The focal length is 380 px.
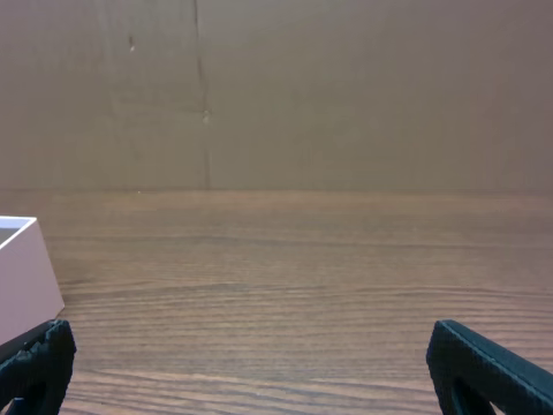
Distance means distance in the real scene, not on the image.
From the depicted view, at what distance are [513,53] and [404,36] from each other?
154 millimetres

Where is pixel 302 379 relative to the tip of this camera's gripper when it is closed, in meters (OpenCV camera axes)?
(0.028, 0.104, 0.208)

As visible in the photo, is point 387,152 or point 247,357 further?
point 387,152

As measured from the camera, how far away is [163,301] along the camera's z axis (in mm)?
381

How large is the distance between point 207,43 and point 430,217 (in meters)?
0.409

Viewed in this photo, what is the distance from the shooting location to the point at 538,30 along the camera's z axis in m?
0.536

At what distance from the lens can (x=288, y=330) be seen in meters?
0.350

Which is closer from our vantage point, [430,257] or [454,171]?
[430,257]

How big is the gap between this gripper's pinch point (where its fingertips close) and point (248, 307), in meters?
0.292

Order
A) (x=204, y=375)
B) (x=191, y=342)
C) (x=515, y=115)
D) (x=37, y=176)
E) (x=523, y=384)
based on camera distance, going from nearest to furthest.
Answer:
(x=523, y=384) < (x=204, y=375) < (x=191, y=342) < (x=515, y=115) < (x=37, y=176)

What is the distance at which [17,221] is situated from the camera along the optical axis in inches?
12.75

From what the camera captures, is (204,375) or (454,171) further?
(454,171)

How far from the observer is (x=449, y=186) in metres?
0.641

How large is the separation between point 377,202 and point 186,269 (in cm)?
32.2

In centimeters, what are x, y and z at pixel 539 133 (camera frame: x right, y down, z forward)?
(40.0, -11.4, 60.1)

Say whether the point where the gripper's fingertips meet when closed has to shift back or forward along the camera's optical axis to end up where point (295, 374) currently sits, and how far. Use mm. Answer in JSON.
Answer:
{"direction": "forward", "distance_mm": 213}

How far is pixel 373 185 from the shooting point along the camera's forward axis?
63.8cm

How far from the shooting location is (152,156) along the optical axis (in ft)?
2.003

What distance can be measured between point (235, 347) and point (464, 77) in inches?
19.56

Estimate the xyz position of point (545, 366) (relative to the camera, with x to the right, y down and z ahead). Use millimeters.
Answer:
(220, 130, 325)

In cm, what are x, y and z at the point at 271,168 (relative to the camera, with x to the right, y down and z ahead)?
(-1.0, -6.4, 62.4)

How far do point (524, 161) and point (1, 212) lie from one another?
0.831 m

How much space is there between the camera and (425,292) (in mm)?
407

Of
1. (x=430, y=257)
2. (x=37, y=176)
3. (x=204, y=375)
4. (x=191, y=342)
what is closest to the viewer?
(x=204, y=375)

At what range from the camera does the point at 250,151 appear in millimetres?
610

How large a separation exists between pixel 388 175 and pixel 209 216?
0.990ft

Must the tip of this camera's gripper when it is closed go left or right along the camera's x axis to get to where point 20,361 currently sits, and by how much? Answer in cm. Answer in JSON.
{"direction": "left", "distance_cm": 4.4}
